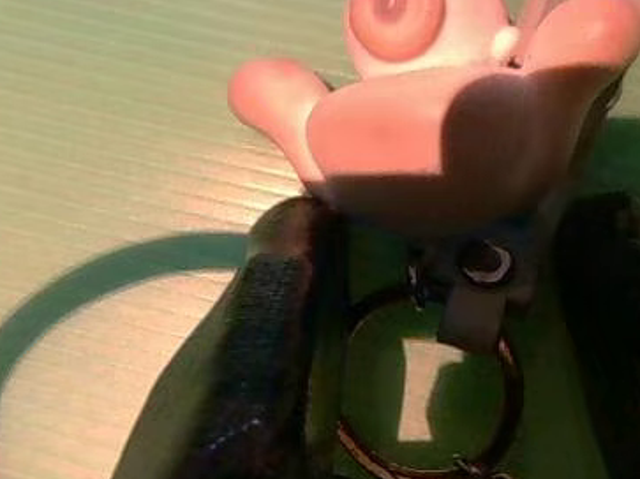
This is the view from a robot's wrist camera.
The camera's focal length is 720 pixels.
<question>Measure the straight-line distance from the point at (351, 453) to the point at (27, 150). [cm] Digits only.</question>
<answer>7.0</answer>
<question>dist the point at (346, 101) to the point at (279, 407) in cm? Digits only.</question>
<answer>4.0</answer>
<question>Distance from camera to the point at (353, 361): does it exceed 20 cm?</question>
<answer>no</answer>
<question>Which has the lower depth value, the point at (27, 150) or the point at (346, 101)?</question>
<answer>point at (346, 101)</answer>
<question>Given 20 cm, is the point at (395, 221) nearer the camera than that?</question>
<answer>yes</answer>
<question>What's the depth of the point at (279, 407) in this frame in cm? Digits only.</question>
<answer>6.4</answer>
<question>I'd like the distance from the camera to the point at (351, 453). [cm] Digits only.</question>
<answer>10.3</answer>
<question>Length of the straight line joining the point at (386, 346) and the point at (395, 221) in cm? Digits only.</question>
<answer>2.1</answer>
